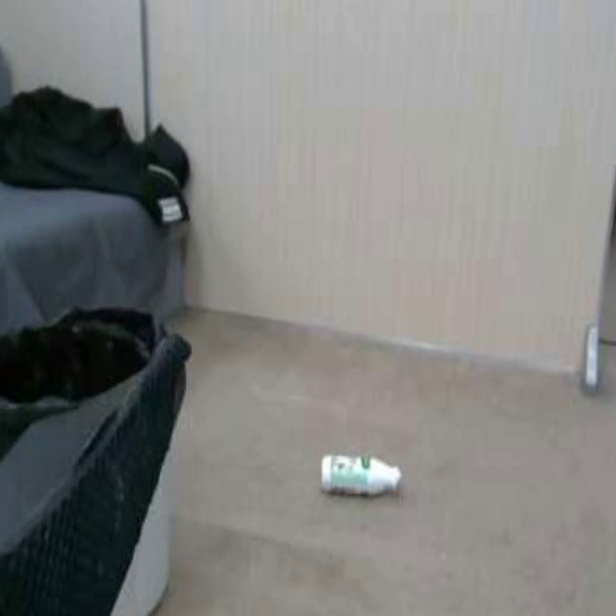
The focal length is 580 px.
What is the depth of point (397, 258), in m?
1.604
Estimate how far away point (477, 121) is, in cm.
148.9
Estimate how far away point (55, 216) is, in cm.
115.2
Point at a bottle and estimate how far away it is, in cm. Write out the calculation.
Position in the image: (360, 476)
Edge pixels: (321, 473), (400, 477)
Size in the image = √((400 − 321)² + (477 − 473)²) = 79 px
Real size ≈ 13.8 cm
Distance = focal length × real size / size in the image = 580 × 13.8 / 79 = 101.3 cm
